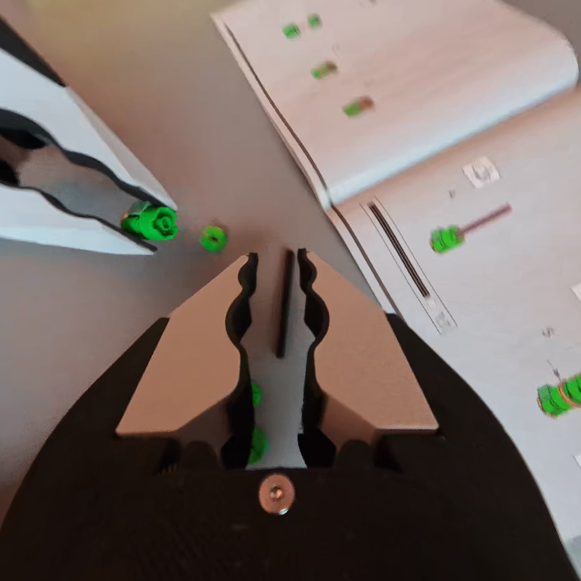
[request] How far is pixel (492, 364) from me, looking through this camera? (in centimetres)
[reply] Approx. 16.1 centimetres
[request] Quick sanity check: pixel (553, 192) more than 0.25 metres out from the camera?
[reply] No
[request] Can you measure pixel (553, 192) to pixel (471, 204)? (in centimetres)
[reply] Approx. 4.5 centimetres
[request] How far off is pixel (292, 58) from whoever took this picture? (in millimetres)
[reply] Approx. 219 millimetres
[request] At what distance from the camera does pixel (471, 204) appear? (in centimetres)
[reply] Approx. 17.7 centimetres
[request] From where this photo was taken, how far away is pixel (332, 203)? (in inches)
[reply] Approx. 7.5 inches
